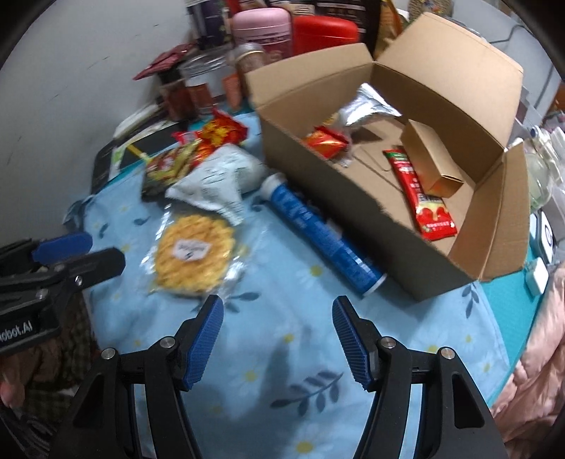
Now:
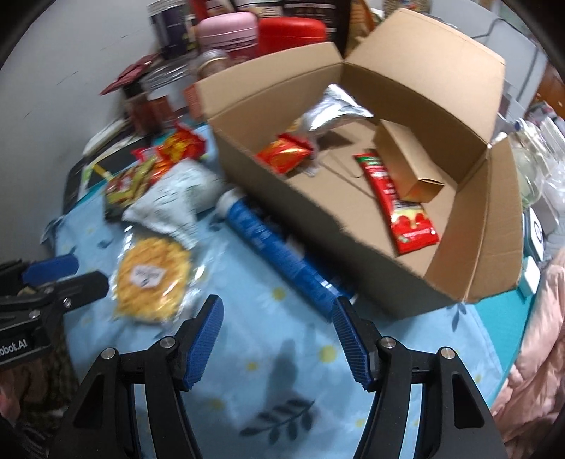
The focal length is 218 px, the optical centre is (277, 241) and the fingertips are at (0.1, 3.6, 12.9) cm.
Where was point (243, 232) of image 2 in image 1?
[286, 212]
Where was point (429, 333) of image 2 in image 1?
[445, 317]
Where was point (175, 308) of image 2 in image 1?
[219, 280]
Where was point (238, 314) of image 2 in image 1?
[278, 288]
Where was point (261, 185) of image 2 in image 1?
[307, 169]
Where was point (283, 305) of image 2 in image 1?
[319, 281]
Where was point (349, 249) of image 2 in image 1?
[385, 230]
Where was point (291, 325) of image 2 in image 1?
[326, 300]
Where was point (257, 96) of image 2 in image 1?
[299, 90]
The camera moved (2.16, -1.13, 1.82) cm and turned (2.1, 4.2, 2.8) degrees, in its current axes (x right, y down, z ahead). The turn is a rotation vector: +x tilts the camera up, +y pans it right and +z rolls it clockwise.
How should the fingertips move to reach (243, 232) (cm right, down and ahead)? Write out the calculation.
Same point in image 1: (286, 212)
Lens distortion: small
Corrected for the turn = (286, 212) rotated by (-2.1, -4.2, -2.8) degrees = (269, 220)
Disparity in x = 269 − 243 = 26 px
Pixels from centre = 269 − 277 = -8 px
Depth = (focal length × move right − pixels from centre × move ahead) / disparity = (218 × 2.16 − (-8) × 1.82) / 26 = (470.88 − (-14.56)) / 26 = 485.44 / 26 = 18.7 cm
Right of the camera = (x − centre x) × depth / focal length = (243 − 277) × 18.7 / 218 = -2.9 cm
Down from the camera = (y − centre y) × depth / focal length = (232 − 241) × 18.7 / 218 = -0.8 cm
From the fingertips = (right, down, depth) − fingertips = (-2.9, -0.8, 18.7) − (0.1, 3.6, 12.9) = (-3.0, -4.4, 5.8) cm
Would closing now pinch that exact spot? no
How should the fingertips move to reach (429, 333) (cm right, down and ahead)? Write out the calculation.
Same point in image 1: (445, 317)
Lens distortion: too large to triangulate
Estimated depth ≈ 15.8 cm
Right of the camera ≈ 14.6 cm
Down from the camera ≈ 8.8 cm
From the fingertips = (right, down, depth) − fingertips = (14.6, 8.8, 15.8) − (0.1, 3.6, 12.9) = (14.5, 5.2, 2.9) cm
Would closing now pinch that exact spot? no
